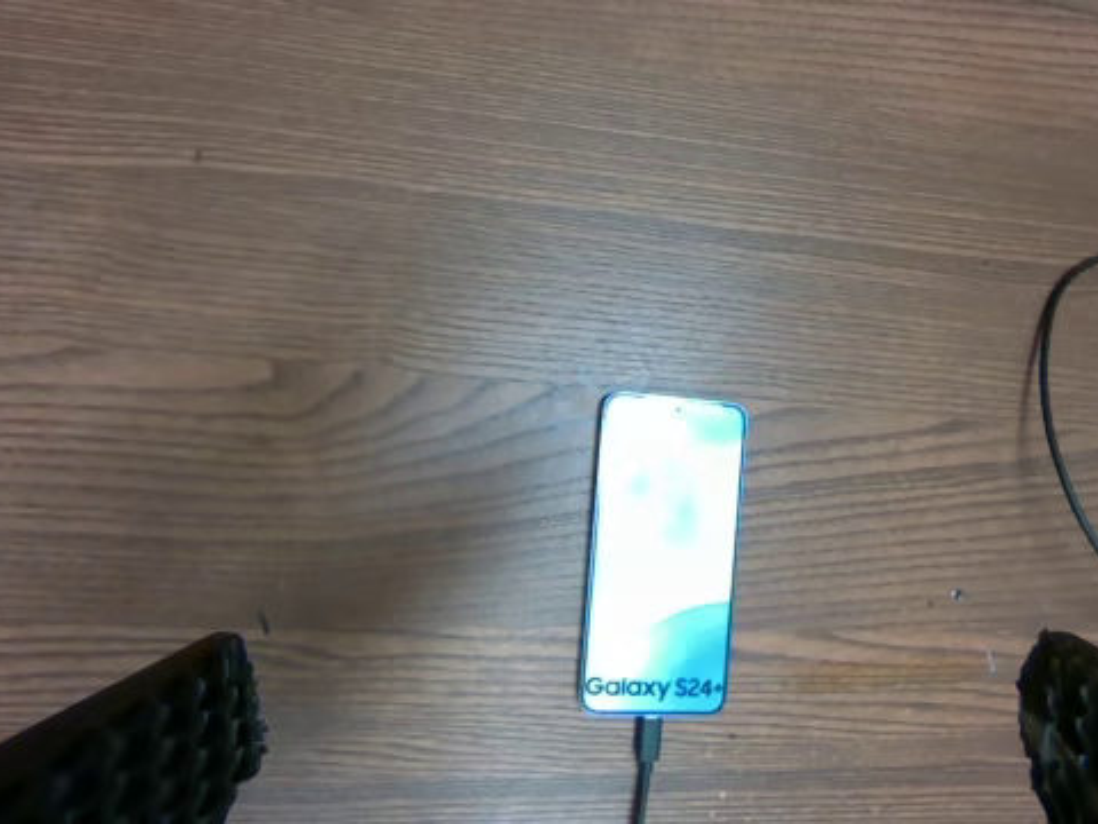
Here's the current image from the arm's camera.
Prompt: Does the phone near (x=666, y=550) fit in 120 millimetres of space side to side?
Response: Yep.

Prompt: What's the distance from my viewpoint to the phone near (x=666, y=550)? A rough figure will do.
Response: Close to 372 millimetres.

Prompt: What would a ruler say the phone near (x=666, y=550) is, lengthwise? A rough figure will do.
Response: It's 158 millimetres long.

